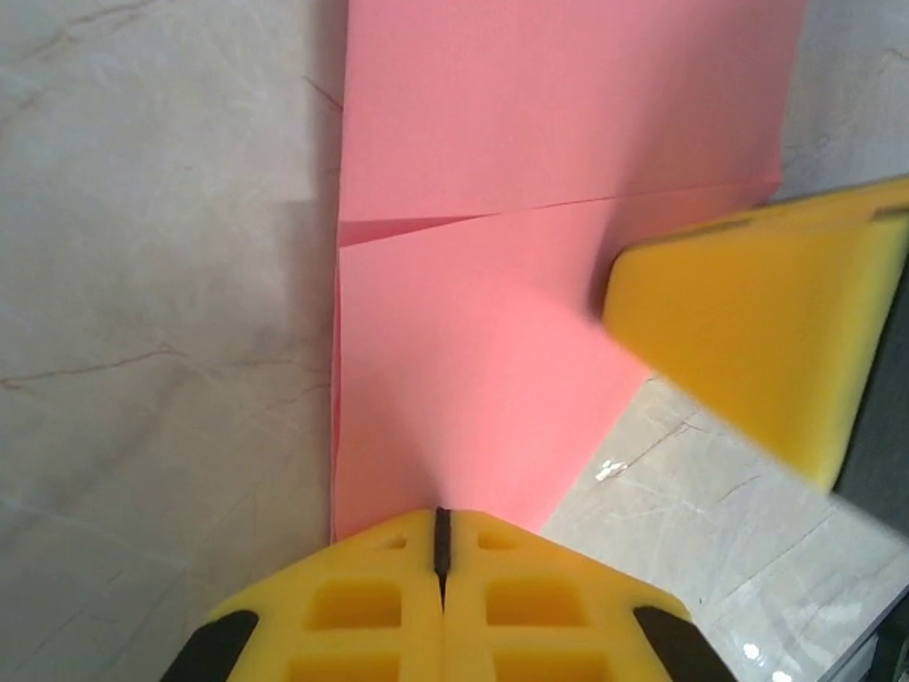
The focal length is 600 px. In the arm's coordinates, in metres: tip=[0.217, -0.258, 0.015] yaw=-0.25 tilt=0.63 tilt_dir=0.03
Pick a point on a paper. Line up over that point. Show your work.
Paper: at (552, 167)
Spot straight below the gripper: (433, 537)
Gap right in the picture ≈ 0.020 m
Gap up in the picture ≈ 0.057 m
Picture right, in the arm's axes = (cos(yaw), sin(yaw)) = (cos(-0.25), sin(-0.25)) = (0.969, -0.247)
Picture up, in the arm's axes = (-sin(yaw), cos(yaw)) = (0.247, 0.969)
Move = gap right × picture right + gap up × picture up = 0.020 × (0.969, -0.247) + 0.057 × (0.247, 0.969) = (0.033, 0.050) m
Target = tip + move = (0.217, -0.258) + (0.033, 0.050) = (0.250, -0.208) m
Length of the move = √(0.033² + 0.050²) = 0.060 m
Already lined up (within 0.02 m)? 0.060 ≥ 0.02, so no
